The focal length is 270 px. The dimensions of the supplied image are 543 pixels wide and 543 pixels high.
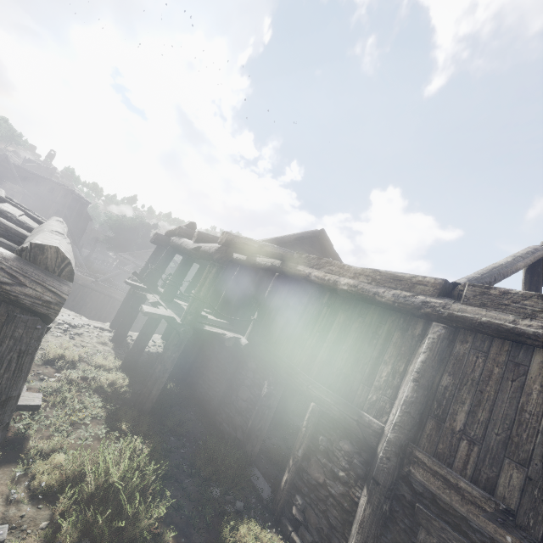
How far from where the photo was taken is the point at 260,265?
9430mm

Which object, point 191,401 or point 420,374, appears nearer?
point 420,374

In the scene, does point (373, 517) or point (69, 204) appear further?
point (69, 204)

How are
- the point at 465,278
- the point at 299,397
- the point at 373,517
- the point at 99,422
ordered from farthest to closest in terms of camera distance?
the point at 299,397, the point at 99,422, the point at 465,278, the point at 373,517

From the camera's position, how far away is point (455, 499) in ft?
12.3

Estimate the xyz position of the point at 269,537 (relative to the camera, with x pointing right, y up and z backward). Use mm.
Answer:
(-37, -4623, -4719)

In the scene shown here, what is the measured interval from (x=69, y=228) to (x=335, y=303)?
54803 millimetres

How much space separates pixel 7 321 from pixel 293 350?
5598 mm

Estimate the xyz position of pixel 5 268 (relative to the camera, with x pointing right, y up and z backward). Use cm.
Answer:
(-233, 3, -238)

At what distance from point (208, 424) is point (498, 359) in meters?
7.02

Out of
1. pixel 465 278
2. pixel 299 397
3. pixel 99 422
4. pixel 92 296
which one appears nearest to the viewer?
pixel 465 278

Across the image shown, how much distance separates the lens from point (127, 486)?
421cm

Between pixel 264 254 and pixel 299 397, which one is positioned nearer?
pixel 264 254

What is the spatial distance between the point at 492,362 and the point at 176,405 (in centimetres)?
767

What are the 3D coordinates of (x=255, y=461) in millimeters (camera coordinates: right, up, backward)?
(-401, -4862, -6930)

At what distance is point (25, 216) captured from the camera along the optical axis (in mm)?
7094

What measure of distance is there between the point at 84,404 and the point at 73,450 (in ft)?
5.17

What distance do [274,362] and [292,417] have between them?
507 cm

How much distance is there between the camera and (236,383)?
798 cm

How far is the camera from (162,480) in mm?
5094

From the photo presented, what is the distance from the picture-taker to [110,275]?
27047mm

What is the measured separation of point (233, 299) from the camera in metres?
9.92

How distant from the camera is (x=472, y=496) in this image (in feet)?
11.9
